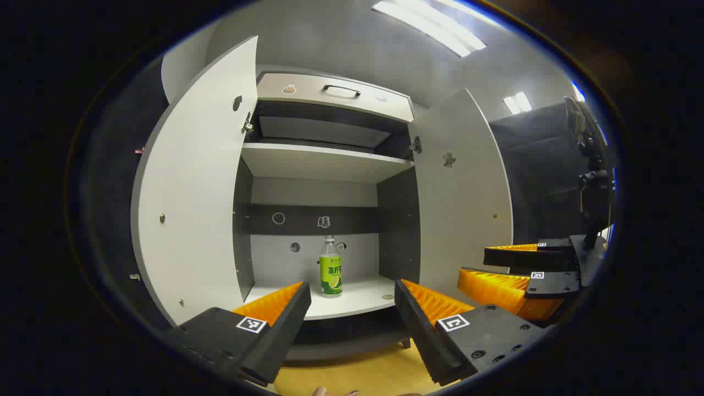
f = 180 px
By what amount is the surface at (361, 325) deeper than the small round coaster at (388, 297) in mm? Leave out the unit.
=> 81
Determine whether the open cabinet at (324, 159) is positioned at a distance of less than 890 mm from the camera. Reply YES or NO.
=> YES
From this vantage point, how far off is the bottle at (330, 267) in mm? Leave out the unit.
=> 454
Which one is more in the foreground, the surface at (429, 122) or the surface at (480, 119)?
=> surface at (480, 119)
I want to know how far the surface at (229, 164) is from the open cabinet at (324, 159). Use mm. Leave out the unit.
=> 260
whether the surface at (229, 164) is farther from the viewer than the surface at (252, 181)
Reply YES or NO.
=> NO
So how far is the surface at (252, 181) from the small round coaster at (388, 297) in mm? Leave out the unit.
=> 630
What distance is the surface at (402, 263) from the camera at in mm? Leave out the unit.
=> 539
